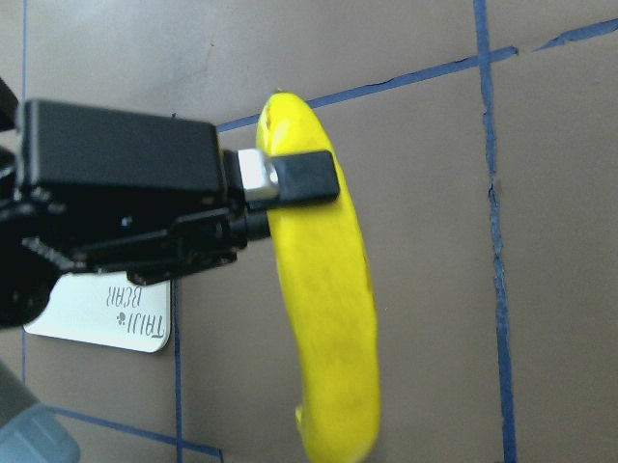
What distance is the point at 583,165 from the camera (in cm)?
34.8

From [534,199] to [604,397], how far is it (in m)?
0.160

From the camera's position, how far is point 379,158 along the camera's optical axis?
440mm

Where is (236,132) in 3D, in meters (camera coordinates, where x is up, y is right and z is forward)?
(0.118, -0.090, 0.542)

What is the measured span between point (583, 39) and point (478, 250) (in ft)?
0.611

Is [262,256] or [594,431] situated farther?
[262,256]

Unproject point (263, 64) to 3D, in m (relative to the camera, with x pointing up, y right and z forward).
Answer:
(0.195, -0.055, 0.523)

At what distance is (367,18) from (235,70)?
0.178 m

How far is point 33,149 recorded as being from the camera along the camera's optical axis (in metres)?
0.154

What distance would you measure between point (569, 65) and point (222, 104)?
374 mm

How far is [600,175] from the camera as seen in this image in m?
0.342

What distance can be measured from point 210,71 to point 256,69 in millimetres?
75

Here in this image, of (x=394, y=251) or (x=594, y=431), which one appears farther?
(x=394, y=251)

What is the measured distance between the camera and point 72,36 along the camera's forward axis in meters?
0.743

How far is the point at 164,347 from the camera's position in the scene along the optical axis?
59.4 centimetres

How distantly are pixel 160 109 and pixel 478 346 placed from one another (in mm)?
500

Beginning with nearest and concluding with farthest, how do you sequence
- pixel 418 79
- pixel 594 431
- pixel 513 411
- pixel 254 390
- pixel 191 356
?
pixel 594 431, pixel 513 411, pixel 418 79, pixel 254 390, pixel 191 356

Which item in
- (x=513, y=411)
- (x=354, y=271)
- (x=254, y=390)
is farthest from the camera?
(x=254, y=390)

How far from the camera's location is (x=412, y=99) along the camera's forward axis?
1.391ft

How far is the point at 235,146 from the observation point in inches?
21.36

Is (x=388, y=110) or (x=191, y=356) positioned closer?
(x=388, y=110)

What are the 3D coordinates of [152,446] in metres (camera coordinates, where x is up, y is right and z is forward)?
(-0.290, -0.212, 0.598)

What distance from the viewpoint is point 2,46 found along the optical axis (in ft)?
2.885
